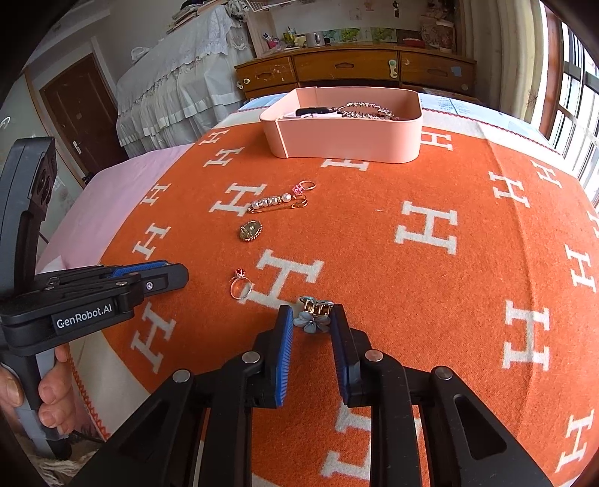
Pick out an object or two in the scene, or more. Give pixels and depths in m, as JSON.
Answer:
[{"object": "wooden dresser", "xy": [356, 71], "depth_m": 0.762}]

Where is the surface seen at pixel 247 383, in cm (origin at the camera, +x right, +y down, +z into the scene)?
(-2.1, 4.2, 6.7)

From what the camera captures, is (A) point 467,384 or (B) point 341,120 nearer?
(A) point 467,384

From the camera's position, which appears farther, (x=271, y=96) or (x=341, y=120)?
(x=271, y=96)

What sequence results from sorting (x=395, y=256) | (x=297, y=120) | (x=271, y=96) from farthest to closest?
(x=271, y=96), (x=297, y=120), (x=395, y=256)

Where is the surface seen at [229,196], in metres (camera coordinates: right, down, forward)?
(-0.082, -0.063, 0.218)

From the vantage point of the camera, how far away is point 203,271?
6.64 inches

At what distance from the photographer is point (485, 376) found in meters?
0.087

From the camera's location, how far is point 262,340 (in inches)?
3.56

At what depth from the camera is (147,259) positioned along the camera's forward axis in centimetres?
19.4

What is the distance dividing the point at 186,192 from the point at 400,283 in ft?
0.840

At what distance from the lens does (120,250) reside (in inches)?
8.61

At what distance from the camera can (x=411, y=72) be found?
66.6 cm

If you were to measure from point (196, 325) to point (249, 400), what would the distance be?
0.334 feet

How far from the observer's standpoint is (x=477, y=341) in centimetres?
10.0

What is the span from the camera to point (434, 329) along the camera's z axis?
11.2 cm

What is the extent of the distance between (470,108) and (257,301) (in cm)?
46.5

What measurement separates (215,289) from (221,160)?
0.654 feet
